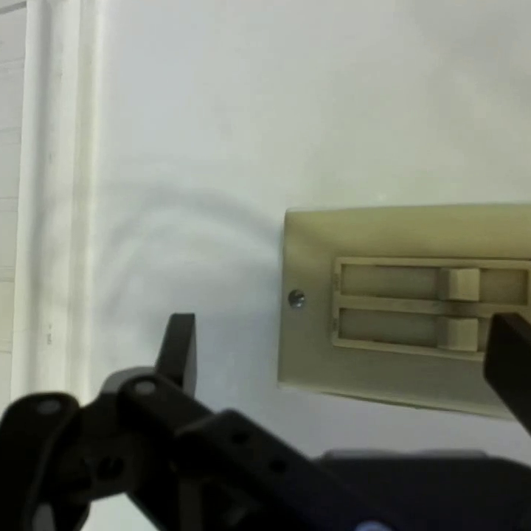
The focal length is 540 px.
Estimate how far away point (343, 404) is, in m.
0.243
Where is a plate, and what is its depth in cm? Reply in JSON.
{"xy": [453, 233], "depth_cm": 18.4}
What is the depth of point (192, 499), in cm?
9.8
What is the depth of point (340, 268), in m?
0.199
